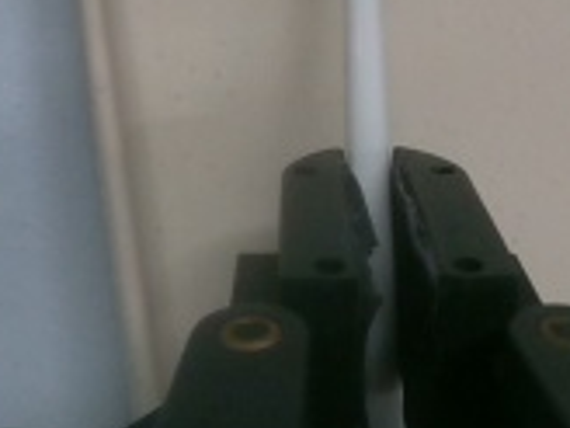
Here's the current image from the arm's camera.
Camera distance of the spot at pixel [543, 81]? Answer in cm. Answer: 14.9 cm
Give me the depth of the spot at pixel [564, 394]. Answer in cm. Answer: 6.4 cm
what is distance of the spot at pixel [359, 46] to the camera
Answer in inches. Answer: 5.2 in
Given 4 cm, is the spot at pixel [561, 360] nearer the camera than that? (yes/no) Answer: no
